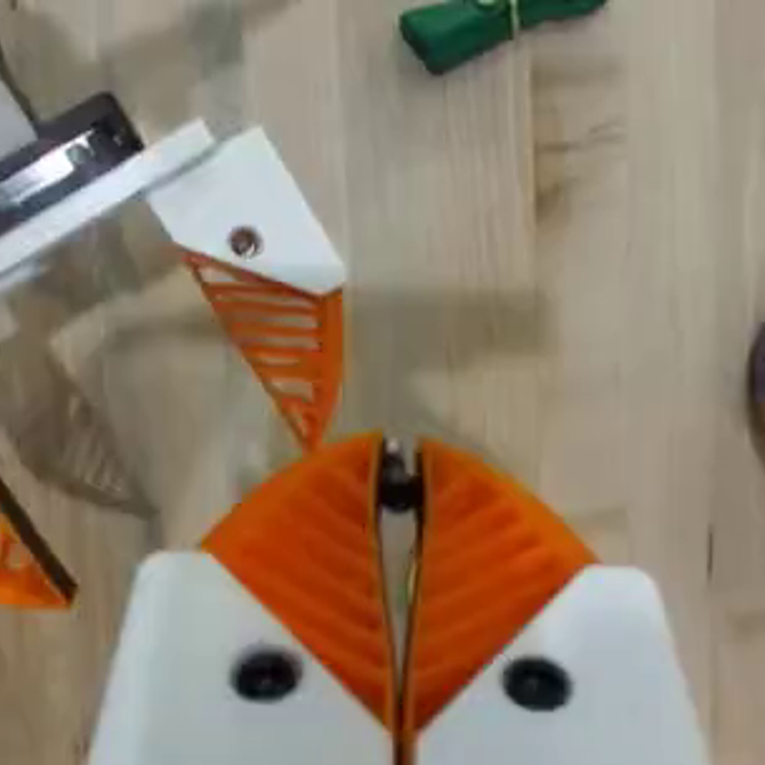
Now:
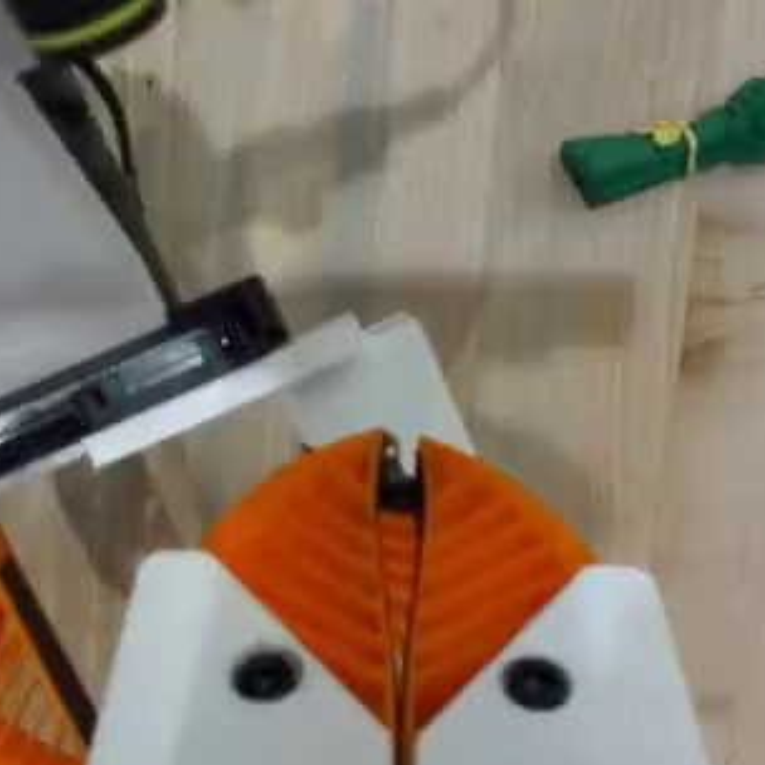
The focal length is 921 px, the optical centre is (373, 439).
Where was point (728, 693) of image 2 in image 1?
[621, 507]
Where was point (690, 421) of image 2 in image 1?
[551, 259]
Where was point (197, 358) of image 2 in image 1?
[69, 167]
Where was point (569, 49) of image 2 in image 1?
out of view
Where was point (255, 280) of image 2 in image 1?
[109, 93]
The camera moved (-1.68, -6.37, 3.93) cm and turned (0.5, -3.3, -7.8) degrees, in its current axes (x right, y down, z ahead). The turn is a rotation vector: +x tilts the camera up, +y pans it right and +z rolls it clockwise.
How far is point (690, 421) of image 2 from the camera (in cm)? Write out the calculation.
In image 1: (551, 259)
Lens distortion: small
With the camera's turn undone = (551, 259) rotated by (-0.5, 3.3, 7.8) degrees = (629, 295)
Disparity in y = 295 − 421 = -126 px
Pixels from centre = 295 − 439 = -144 px
Depth = (focal length × move down − pixels from centre × move ahead) ÷ disparity = (921 × (-6.37) − (-144) × 3.93) ÷ (-126) = (-5866.77 − (-565.92)) ÷ (-126) = -5300.85 ÷ (-126) = 42.1 cm
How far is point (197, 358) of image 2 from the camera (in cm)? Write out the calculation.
In image 1: (69, 167)
Lens distortion: small
With the camera's turn undone = (69, 167) rotated by (-0.5, 3.3, 7.8) degrees = (165, 146)
Disparity in y = 146 − 358 = -212 px
Pixels from centre = 146 − 439 = -293 px
Depth = (focal length × move down − pixels from centre × move ahead) ÷ disparity = (921 × (-6.37) − (-293) × 3.93) ÷ (-212) = (-5866.77 − (-1151.49)) ÷ (-212) = -4715.28 ÷ (-212) = 22.2 cm
